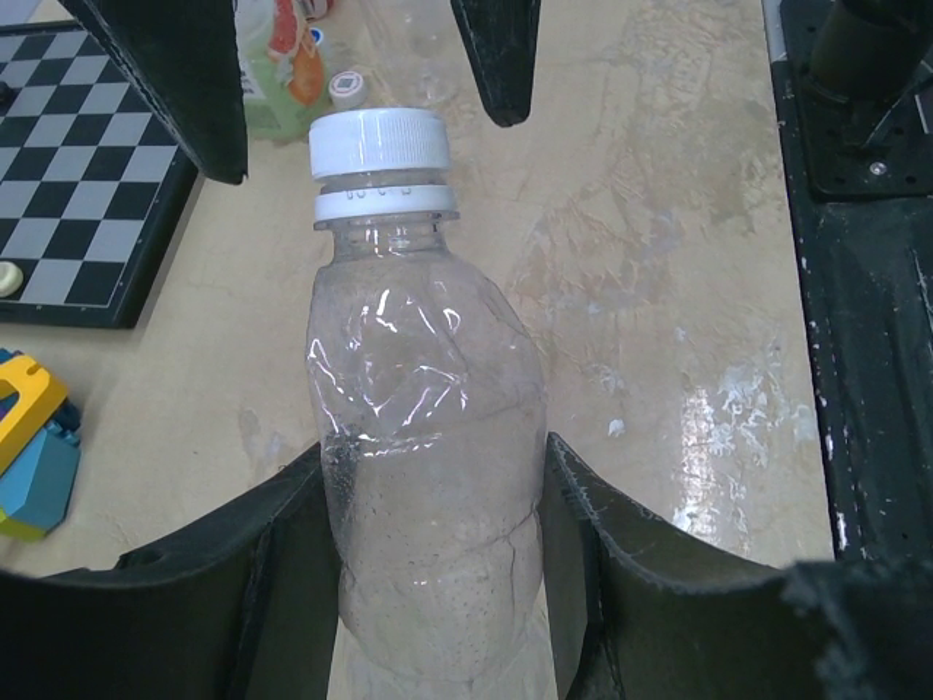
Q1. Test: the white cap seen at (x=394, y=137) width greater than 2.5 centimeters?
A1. No.

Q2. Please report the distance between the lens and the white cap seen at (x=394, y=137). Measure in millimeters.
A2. 112 millimeters.

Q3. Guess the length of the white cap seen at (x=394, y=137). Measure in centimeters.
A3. 2.8 centimeters.

